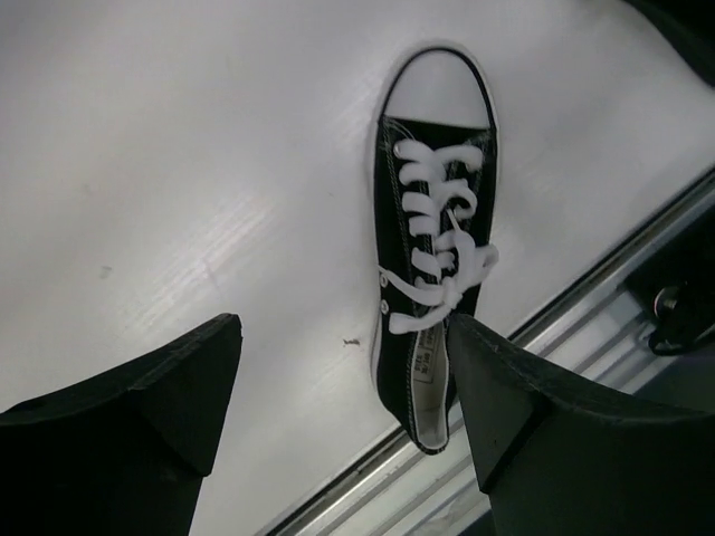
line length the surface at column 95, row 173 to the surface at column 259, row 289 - 138 millimeters.
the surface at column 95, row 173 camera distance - 301 millimeters.
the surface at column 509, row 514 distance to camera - 92 millimeters.
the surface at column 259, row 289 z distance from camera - 317 millimeters.
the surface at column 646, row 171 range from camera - 320 millimeters.
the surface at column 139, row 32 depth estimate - 290 millimeters.
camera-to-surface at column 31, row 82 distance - 291 millimeters.
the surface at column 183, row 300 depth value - 315 millimeters.
